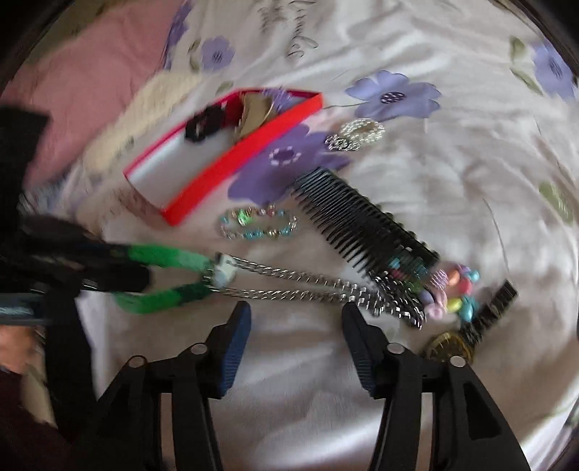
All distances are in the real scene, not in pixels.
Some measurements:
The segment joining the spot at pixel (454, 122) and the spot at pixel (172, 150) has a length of 46.3 centimeters.
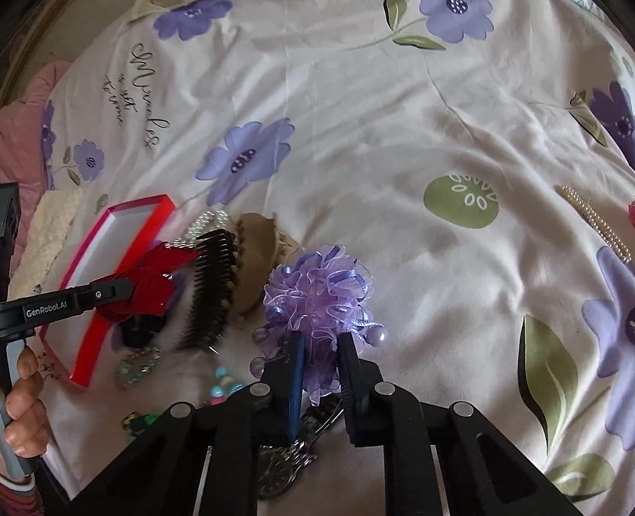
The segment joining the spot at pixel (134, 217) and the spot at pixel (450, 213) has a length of 46.3 centimeters.
